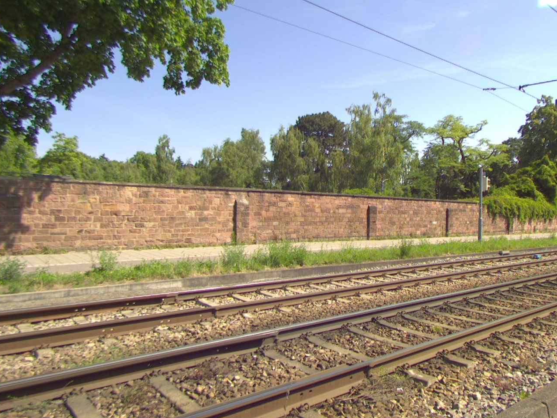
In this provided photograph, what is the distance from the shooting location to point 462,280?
31.5ft

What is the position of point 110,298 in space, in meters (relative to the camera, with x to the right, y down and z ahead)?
(-2.83, 1.47, 7.50)

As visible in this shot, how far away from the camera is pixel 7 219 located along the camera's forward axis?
473 inches

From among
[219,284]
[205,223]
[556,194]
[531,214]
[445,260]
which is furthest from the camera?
[556,194]

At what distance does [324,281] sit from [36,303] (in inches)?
219

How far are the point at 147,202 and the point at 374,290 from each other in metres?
8.58

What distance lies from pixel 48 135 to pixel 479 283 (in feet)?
236

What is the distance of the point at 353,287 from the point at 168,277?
11.9 feet

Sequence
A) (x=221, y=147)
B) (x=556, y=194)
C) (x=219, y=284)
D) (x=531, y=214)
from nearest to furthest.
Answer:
(x=219, y=284) → (x=531, y=214) → (x=556, y=194) → (x=221, y=147)

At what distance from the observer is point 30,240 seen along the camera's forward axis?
12.3 metres

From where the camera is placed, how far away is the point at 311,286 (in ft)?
30.5

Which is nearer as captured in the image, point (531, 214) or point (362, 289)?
point (362, 289)

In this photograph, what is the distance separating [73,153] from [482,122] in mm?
60249

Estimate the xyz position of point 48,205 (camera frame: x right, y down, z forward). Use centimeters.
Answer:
(-642, -8, 1259)

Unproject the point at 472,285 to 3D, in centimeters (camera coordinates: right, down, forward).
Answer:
(414, 157, 886)

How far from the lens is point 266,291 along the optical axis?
8.62 m

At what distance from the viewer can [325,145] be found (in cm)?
6370

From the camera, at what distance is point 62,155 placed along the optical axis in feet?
223

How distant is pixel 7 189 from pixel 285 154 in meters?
43.0

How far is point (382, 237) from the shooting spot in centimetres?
2104

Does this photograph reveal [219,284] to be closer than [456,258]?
Yes

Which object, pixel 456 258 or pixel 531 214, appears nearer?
pixel 456 258

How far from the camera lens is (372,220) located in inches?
814
